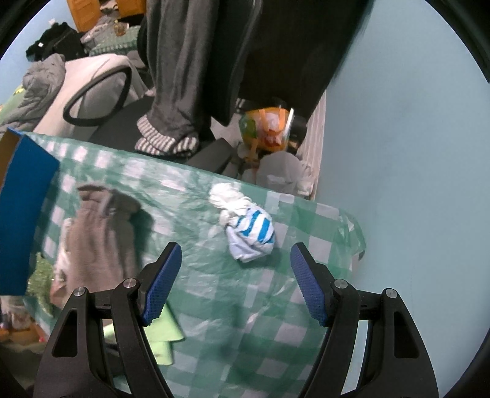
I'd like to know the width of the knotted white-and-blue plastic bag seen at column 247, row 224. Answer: 4.7 centimetres.
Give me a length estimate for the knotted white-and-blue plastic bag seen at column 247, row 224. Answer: 8.6 centimetres.
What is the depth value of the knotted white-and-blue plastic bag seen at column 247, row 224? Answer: 18.2 centimetres.
